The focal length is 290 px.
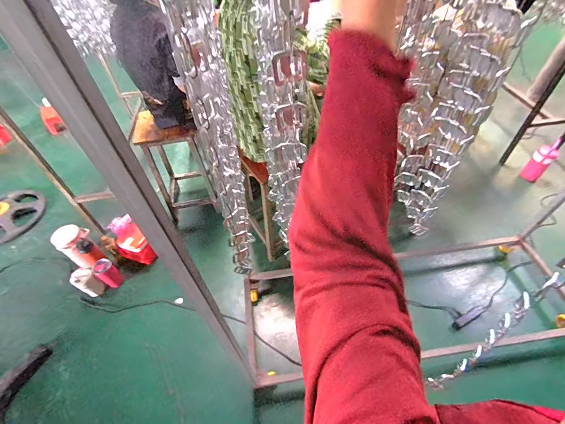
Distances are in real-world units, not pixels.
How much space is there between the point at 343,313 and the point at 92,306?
181.5 cm

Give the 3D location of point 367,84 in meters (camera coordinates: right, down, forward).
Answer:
(0.060, -0.090, 0.206)

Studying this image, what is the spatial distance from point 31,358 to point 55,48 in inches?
65.89

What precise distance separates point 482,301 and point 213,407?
142.2cm

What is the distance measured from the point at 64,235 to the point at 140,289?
1.577ft

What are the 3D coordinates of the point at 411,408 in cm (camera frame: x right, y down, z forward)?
(7.0, 10.7, 16.1)

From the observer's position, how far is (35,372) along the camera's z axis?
1291 mm

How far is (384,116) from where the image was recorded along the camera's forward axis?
21.5cm

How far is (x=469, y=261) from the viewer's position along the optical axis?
1590 millimetres

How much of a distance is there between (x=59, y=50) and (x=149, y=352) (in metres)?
1.636

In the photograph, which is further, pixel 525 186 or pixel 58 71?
pixel 525 186

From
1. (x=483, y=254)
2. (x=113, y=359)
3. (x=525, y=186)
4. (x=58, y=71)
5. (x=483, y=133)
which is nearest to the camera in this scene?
(x=58, y=71)

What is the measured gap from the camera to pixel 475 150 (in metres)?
2.070

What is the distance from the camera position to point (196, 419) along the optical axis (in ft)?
4.314

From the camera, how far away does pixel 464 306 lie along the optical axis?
146.8 centimetres

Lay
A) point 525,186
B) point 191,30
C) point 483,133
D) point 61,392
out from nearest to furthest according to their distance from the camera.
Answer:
point 191,30 → point 61,392 → point 525,186 → point 483,133

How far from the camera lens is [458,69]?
471mm

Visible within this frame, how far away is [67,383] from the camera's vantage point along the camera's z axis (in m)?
1.288

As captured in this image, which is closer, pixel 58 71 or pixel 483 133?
pixel 58 71

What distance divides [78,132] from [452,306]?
1686mm

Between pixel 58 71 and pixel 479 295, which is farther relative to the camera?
pixel 479 295

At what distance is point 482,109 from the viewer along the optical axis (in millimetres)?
432

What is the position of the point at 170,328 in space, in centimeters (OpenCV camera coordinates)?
(-60.9, 63.5, 160.6)
